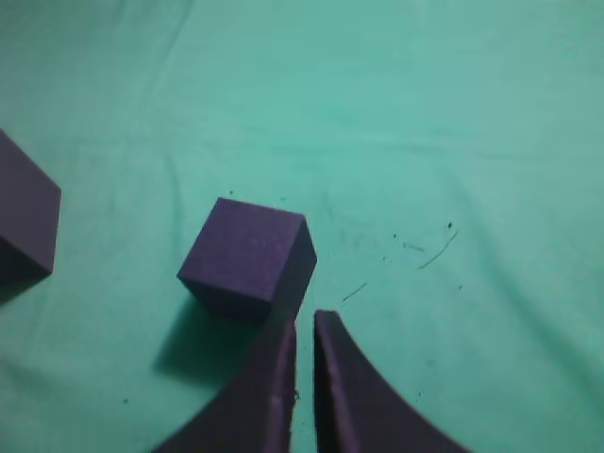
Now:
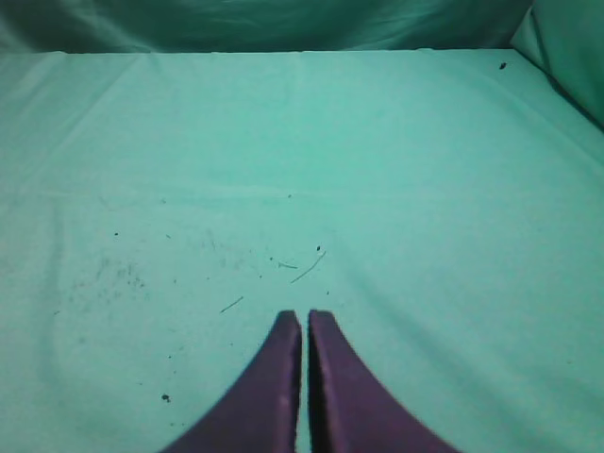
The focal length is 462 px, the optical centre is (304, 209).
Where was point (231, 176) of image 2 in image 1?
[345, 118]
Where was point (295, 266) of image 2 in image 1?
[423, 248]
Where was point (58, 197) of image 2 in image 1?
[169, 140]
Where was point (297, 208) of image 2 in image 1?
[423, 167]
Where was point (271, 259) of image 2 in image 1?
[395, 236]
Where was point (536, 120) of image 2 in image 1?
out of view
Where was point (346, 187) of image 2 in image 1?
[484, 139]
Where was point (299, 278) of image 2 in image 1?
[427, 265]
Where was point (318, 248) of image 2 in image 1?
[449, 225]
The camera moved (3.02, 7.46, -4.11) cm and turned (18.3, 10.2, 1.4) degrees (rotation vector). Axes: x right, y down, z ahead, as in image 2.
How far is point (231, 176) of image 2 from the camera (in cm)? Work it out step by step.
In image 1: (345, 118)
Lens distortion: small
Without the rotation = (345, 118) rotated by (-18.3, -10.2, -1.4) degrees = (261, 267)
Parallax in y = 267 − 176 = 91 px
Pixels from centre = 267 − 209 = 58 px
Depth = (focal length × move down − pixels from centre × move ahead) ÷ parallax = (462 × 7.46 − 58 × (-4.11)) ÷ 91 = (3446.52 − (-238.38)) ÷ 91 = 3684.9 ÷ 91 = 40.5 cm
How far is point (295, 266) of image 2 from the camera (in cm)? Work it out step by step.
In image 1: (423, 248)
Lens distortion: small
Without the rotation = (423, 248) rotated by (-18.3, -10.2, -1.4) degrees = (346, 401)
Parallax in y = 401 − 266 = 135 px
Pixels from centre = 401 − 209 = 192 px
Depth = (focal length × move down − pixels from centre × move ahead) ÷ parallax = (462 × 7.46 − 192 × (-4.11)) ÷ 135 = (3446.52 − (-789.12)) ÷ 135 = 4235.64 ÷ 135 = 31.4 cm
